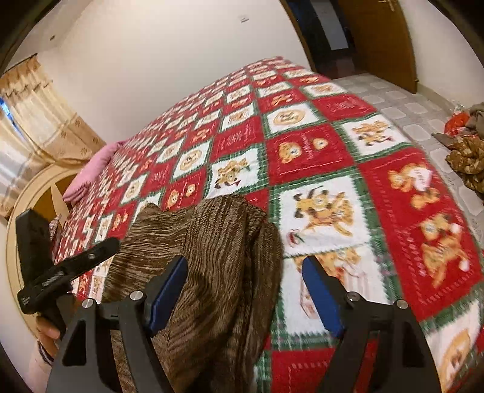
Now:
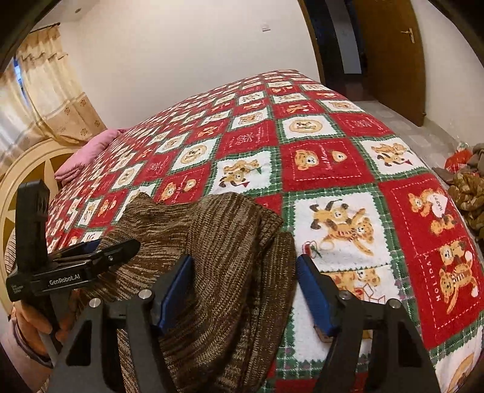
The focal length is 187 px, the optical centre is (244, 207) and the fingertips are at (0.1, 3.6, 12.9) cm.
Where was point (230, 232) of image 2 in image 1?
[224, 229]
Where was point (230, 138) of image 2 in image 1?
[221, 139]
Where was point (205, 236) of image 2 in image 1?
[204, 235]
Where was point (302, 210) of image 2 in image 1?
[287, 201]
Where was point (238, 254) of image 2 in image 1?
[233, 247]
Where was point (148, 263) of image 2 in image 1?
[155, 262]
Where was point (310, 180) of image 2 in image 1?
[293, 172]
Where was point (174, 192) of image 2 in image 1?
[177, 199]
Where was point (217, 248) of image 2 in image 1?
[215, 243]
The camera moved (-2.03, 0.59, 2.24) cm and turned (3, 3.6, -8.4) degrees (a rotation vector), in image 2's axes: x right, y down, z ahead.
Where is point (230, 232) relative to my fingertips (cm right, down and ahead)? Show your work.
Match in image 1: (224, 229)
Lens distortion: small
With the camera's turn undone = (224, 229) rotated by (-3, -3.6, 8.4) degrees = (208, 235)
Shift in x = 208 - 230 = -22 px
Pixels from centre = 208 - 244 = -36 px
Depth = (focal length × move right - pixels from centre × move ahead) / shift = (187 × (-2.03) - (-36) × 2.24) / (-22) = (-379.61 - (-80.64)) / (-22) = -298.97 / (-22) = 13.6 cm
Right of the camera = (x - centre x) × depth / focal length = (230 - 244) × 13.6 / 187 = -1.0 cm
Down from the camera = (y - centre y) × depth / focal length = (232 - 207) × 13.6 / 187 = 1.8 cm
Offset = (right, down, depth) - fingertips = (-1.0, 1.8, 13.6) - (0.1, 3.6, 12.9) = (-1.1, -1.8, 0.7) cm
Would closing now pinch that exact spot? maybe
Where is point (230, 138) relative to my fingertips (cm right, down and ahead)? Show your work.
Match in image 1: (221, 139)
Lens distortion: small
With the camera's turn undone = (221, 139) rotated by (-3, -3.6, 8.4) degrees = (219, 146)
Shift in x = 219 - 230 = -11 px
Pixels from centre = 219 - 244 = -25 px
Depth = (focal length × move right - pixels from centre × move ahead) / shift = (187 × (-2.03) - (-25) × 2.24) / (-11) = (-379.61 - (-56)) / (-11) = -323.61 / (-11) = 29.4 cm
Right of the camera ≈ -2.3 cm
Down from the camera ≈ -11.6 cm
Offset = (right, down, depth) - fingertips = (-2.3, -11.6, 29.4) - (0.1, 3.6, 12.9) = (-2.4, -15.2, 16.5) cm
Would closing now pinch that exact spot? no
